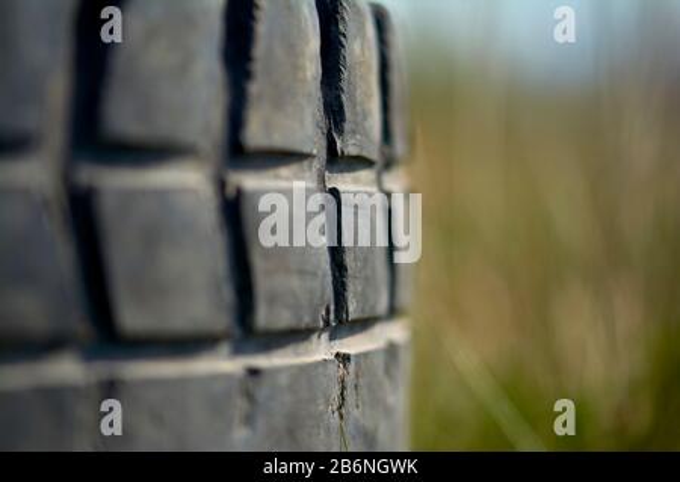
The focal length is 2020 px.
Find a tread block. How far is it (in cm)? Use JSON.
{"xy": [165, 262], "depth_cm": 52.9}
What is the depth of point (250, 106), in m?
0.552
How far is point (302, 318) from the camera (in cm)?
57.3
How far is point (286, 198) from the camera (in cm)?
56.5
